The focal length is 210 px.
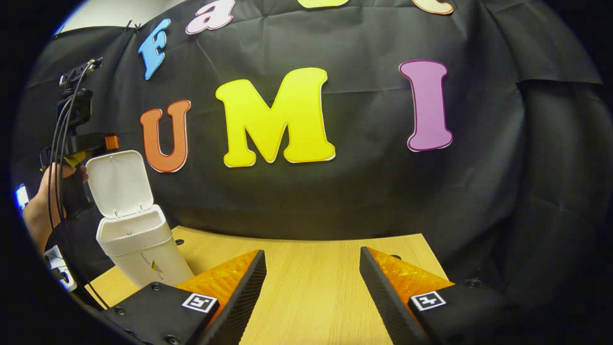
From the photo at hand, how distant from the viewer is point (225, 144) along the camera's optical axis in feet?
2.017

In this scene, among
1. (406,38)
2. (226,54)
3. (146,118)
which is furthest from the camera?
(146,118)

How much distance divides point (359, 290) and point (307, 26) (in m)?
0.894

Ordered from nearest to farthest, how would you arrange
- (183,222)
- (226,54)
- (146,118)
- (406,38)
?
(406,38)
(226,54)
(146,118)
(183,222)

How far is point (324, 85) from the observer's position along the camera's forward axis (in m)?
0.524

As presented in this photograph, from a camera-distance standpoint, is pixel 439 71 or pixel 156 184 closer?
pixel 439 71

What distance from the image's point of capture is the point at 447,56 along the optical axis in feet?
1.398

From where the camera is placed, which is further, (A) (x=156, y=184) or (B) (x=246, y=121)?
(A) (x=156, y=184)

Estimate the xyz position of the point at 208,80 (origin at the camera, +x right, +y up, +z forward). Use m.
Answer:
(-0.333, 0.345, 0.564)

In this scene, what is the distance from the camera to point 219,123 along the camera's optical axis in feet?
1.961

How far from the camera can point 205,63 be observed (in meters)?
0.549

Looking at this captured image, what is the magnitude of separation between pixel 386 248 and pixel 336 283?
23.9 centimetres

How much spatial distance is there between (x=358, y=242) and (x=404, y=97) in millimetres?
570

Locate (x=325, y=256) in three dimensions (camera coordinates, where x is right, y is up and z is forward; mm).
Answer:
(61, -319, 626)

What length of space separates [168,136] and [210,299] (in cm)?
76.3

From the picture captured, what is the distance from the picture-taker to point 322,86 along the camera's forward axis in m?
0.525

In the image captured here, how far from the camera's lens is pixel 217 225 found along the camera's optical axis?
73.9 centimetres

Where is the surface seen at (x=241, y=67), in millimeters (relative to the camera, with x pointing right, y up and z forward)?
(-210, 376, 545)

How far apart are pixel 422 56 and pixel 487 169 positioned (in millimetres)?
476

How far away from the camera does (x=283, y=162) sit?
0.603 m

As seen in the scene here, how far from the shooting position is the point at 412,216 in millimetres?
616

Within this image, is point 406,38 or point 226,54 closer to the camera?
point 406,38

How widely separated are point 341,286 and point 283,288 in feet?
0.535
